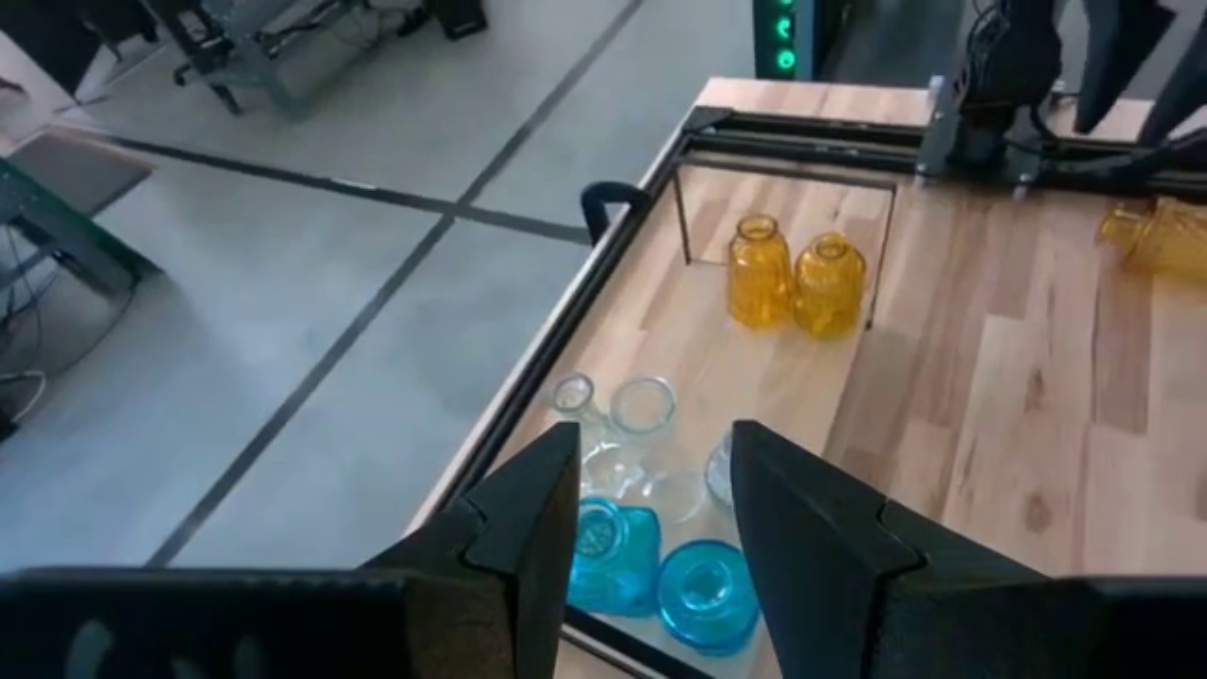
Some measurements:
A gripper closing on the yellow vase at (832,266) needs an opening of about 5.6 cm.
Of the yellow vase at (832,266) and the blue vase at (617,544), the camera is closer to the blue vase.
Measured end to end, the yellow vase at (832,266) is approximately 10.1 cm.
